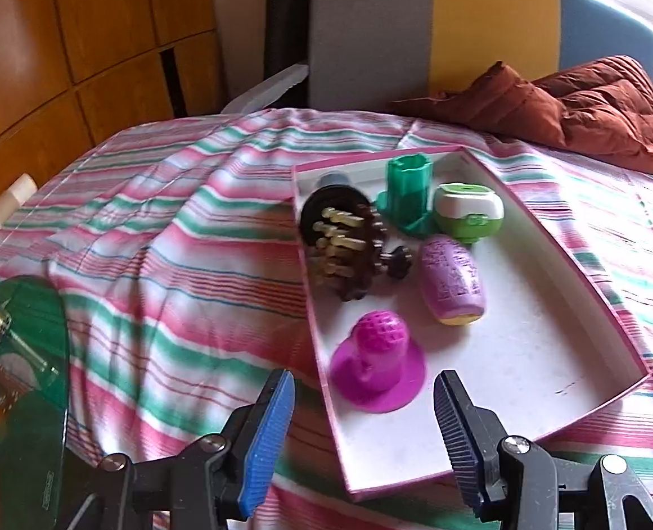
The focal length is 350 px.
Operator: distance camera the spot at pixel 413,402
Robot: 17.9 centimetres.
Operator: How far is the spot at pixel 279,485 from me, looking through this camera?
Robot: 15.1 centimetres.
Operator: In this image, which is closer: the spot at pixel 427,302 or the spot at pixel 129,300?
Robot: The spot at pixel 427,302.
